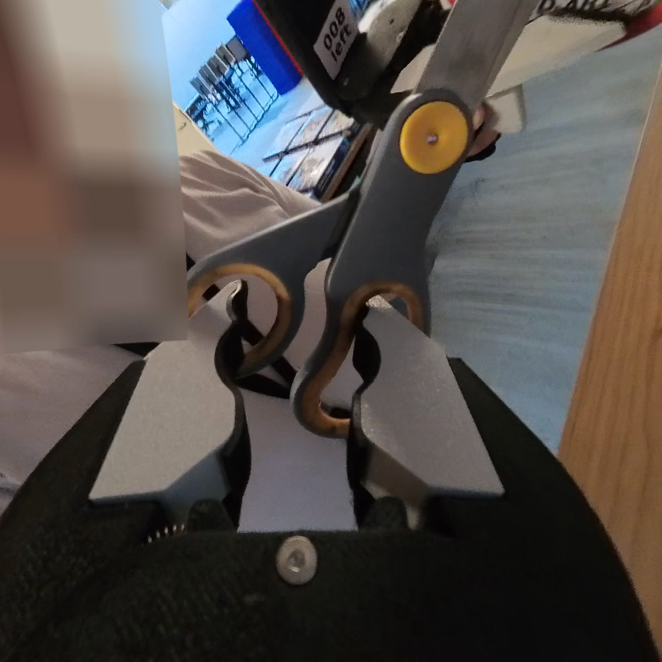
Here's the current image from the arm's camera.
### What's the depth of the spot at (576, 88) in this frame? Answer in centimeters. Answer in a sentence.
I'd estimate 203.4 cm.

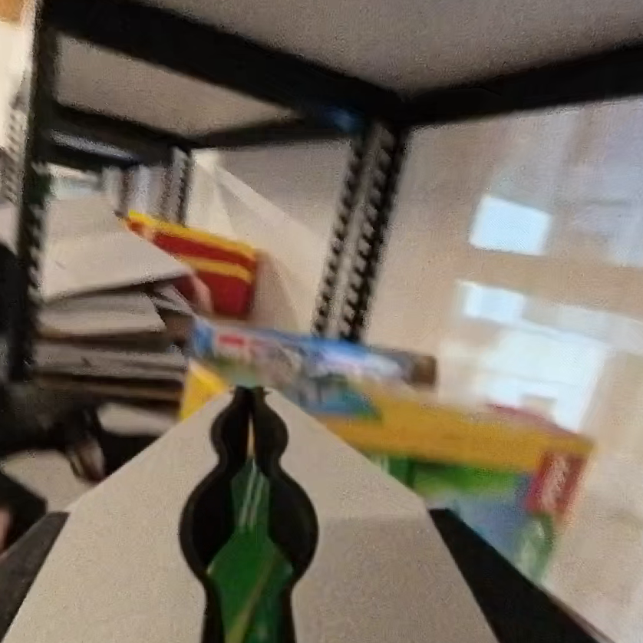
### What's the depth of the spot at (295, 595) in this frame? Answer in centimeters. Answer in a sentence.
I'd estimate 7.5 cm.

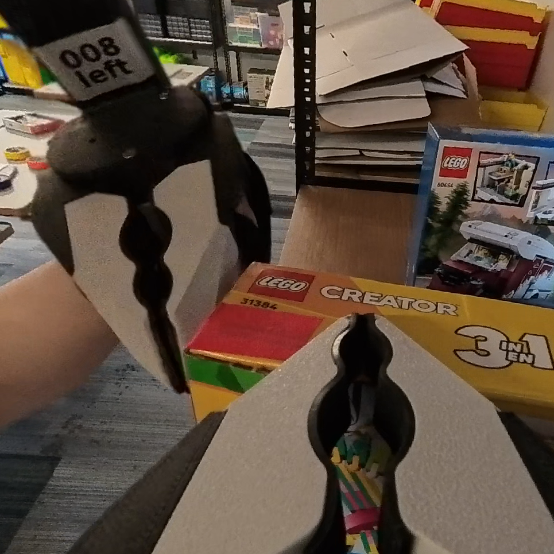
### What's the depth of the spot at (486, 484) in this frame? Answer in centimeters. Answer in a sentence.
I'd estimate 6.9 cm.

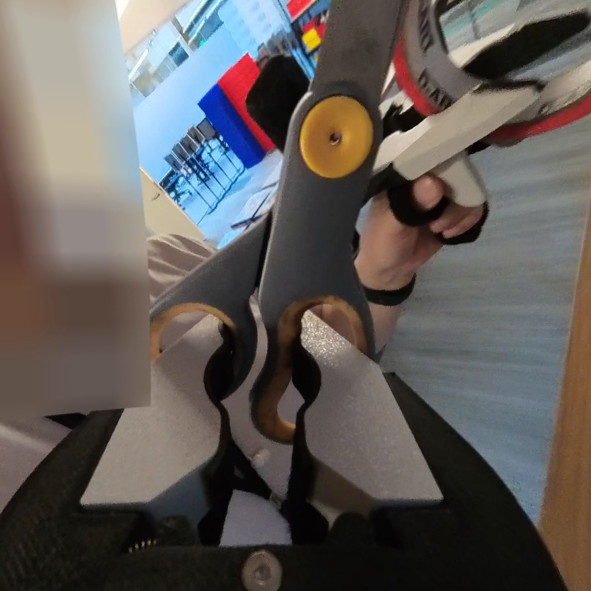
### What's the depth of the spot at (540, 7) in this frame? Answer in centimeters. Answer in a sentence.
I'd estimate 362.0 cm.

